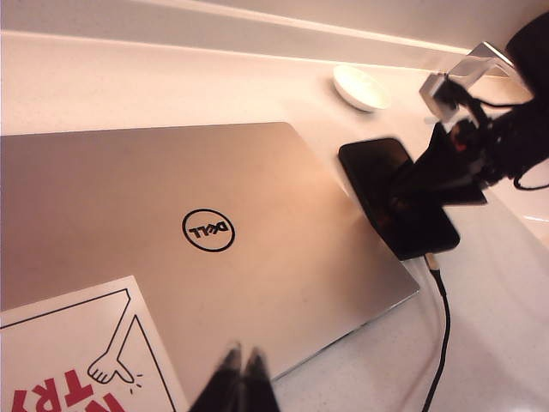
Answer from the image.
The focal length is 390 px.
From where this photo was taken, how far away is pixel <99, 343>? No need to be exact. 0.21 meters
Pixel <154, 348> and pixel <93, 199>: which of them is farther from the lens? pixel <93, 199>
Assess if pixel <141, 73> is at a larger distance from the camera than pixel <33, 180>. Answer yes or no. yes
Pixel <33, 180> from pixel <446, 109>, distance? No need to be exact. 0.38 meters
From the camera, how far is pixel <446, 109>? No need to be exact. 0.42 meters
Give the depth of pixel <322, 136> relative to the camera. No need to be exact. 0.49 meters
